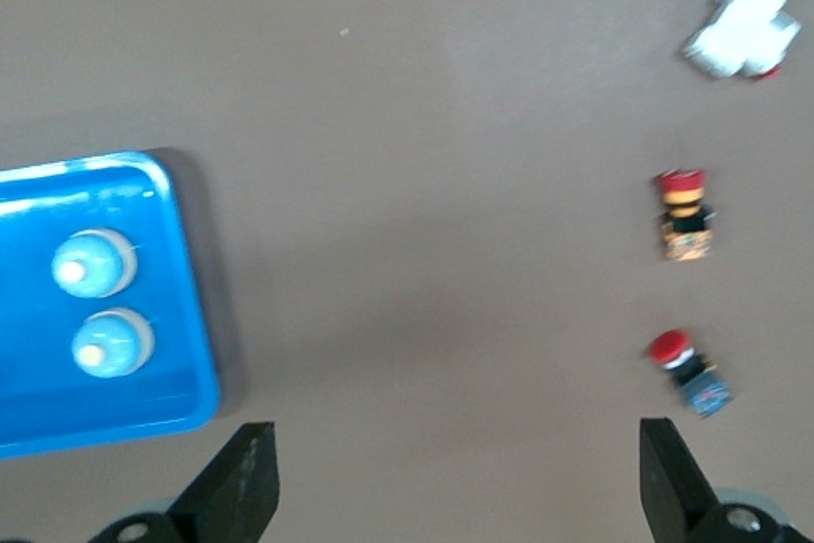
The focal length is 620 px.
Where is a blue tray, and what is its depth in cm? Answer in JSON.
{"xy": [45, 404], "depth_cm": 60.0}
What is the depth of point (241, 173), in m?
0.569
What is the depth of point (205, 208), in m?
0.574
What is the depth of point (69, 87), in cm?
56.1
